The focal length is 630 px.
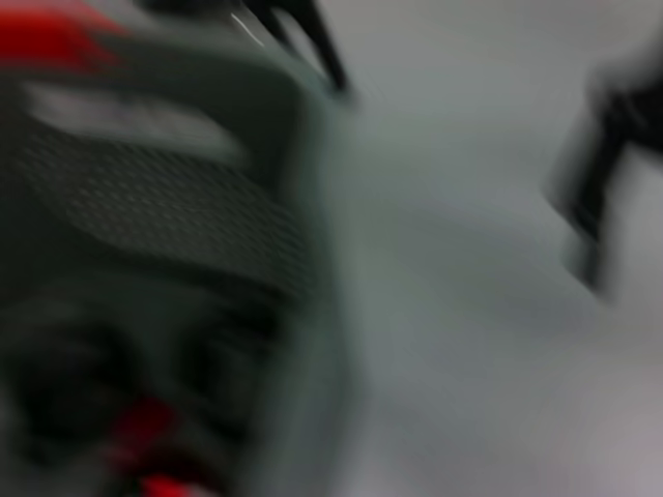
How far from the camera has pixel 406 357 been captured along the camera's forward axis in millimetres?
367

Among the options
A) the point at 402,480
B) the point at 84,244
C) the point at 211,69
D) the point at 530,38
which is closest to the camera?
the point at 211,69

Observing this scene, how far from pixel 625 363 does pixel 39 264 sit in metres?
0.36

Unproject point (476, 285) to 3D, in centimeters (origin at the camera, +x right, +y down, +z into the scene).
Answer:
(9.2, 2.0, 38.6)

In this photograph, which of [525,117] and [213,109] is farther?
[525,117]

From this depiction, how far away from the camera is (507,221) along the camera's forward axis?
40.8cm

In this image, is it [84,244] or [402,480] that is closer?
[402,480]

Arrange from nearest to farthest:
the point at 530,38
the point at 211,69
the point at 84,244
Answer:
the point at 211,69, the point at 84,244, the point at 530,38

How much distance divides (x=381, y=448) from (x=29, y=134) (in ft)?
0.83

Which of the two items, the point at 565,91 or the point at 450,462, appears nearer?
the point at 450,462

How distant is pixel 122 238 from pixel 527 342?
0.25 m

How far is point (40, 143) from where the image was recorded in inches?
13.52

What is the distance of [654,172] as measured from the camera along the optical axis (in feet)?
1.36

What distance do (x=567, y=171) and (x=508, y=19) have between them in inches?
6.10

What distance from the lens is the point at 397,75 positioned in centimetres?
48.7

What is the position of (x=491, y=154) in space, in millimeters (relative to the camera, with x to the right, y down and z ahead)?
(115, -68, 438)

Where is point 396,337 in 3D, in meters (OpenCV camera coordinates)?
(0.042, 0.050, 0.375)

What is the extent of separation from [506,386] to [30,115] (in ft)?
0.96

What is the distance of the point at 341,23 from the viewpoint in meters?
0.53

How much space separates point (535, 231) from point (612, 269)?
50 millimetres

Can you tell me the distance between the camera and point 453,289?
0.39 m

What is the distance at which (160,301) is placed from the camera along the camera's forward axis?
0.40m

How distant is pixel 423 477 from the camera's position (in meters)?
0.33
